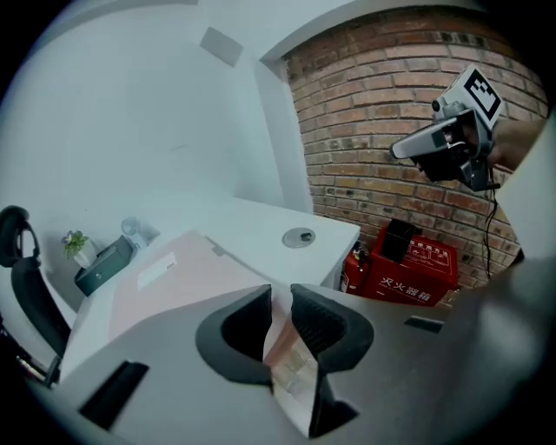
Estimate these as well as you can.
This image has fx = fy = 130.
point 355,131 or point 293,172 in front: Point 355,131
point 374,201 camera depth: 0.50 m
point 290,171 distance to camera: 0.65 m
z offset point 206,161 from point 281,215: 0.17 m
